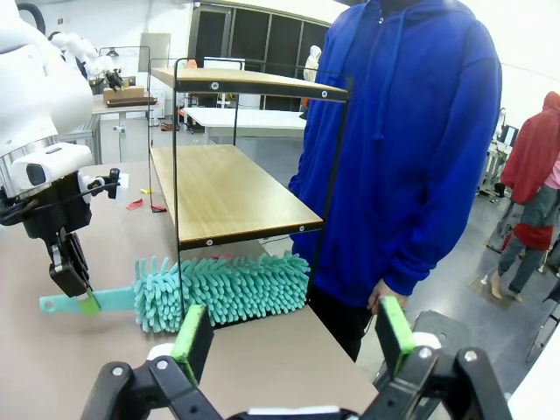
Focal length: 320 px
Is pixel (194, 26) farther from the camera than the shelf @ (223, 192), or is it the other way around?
pixel (194, 26)
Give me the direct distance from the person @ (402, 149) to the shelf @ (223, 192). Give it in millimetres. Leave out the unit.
298
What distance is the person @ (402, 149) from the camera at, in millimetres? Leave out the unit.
479
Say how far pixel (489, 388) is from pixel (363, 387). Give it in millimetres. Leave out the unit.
355
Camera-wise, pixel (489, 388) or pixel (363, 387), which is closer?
pixel (489, 388)
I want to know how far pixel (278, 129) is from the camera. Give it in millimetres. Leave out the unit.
1884
